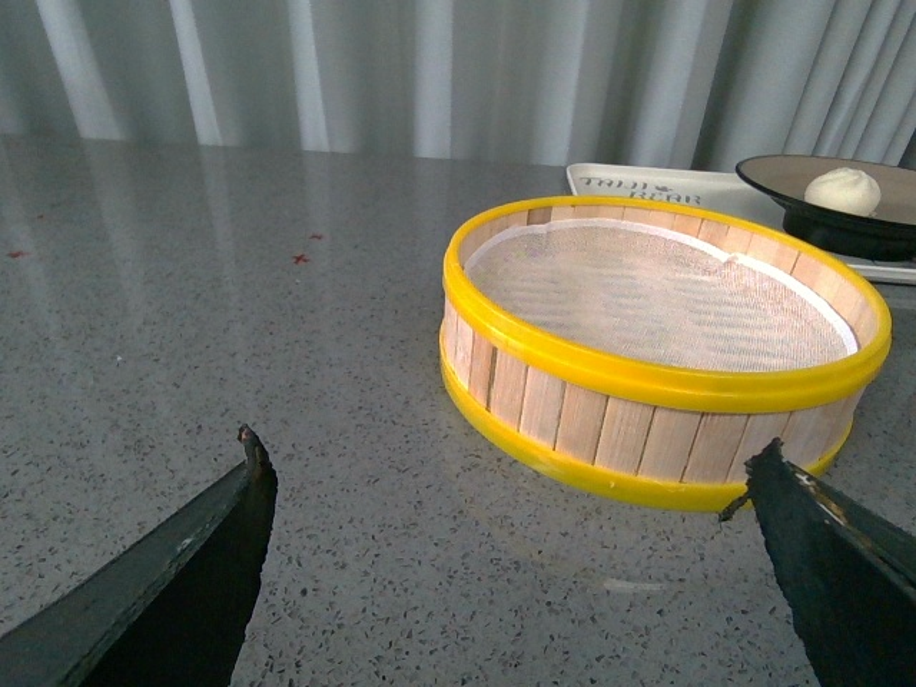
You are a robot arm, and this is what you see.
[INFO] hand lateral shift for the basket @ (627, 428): 2.3 inches to the right.
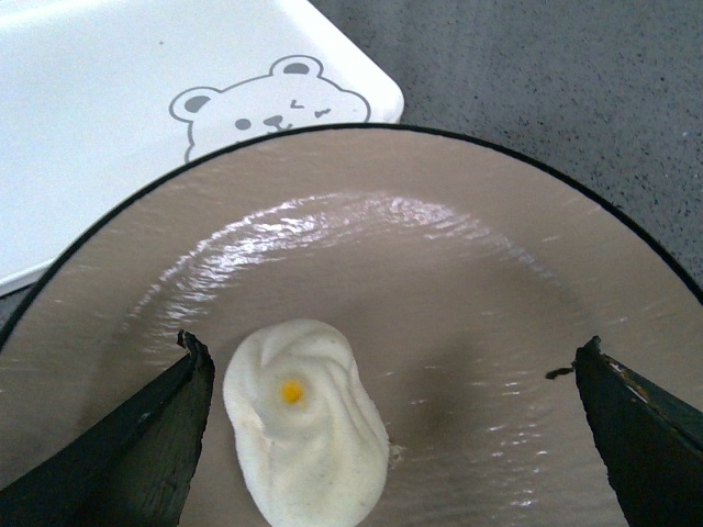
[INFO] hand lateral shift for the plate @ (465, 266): 1.4 inches to the right.
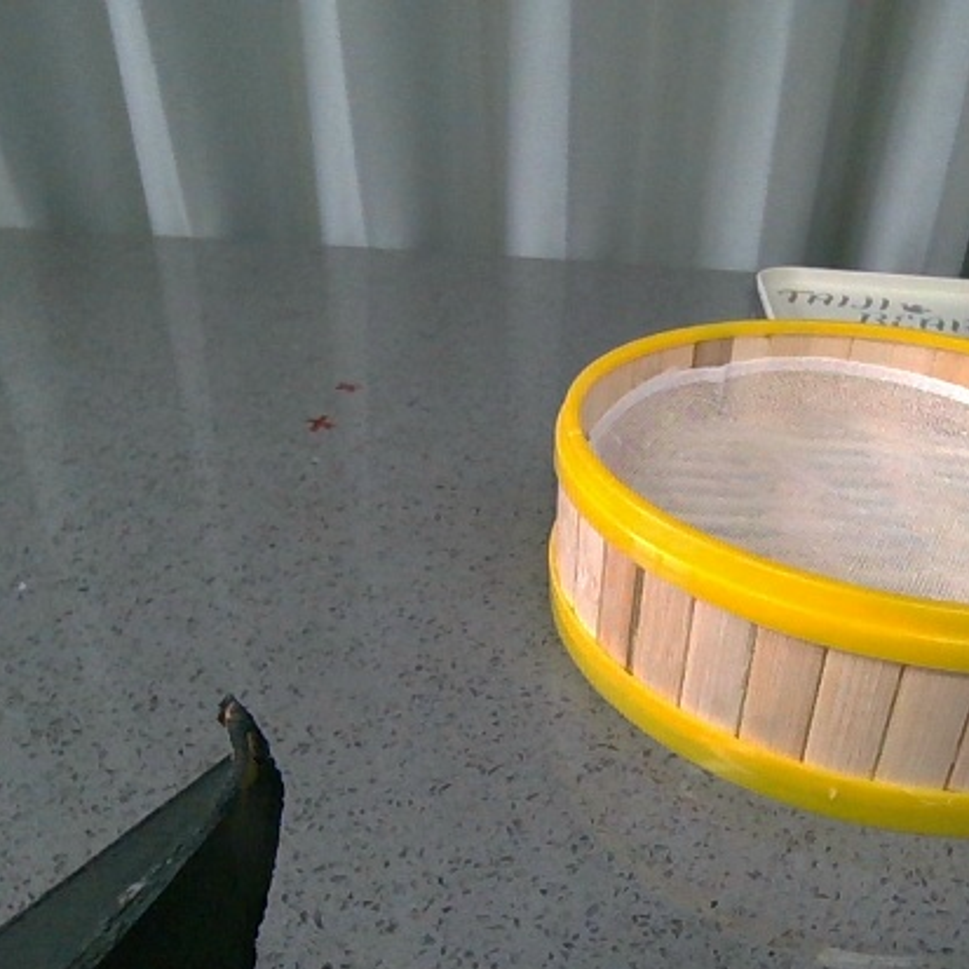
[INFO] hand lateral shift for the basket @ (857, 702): 2.3 inches to the right.
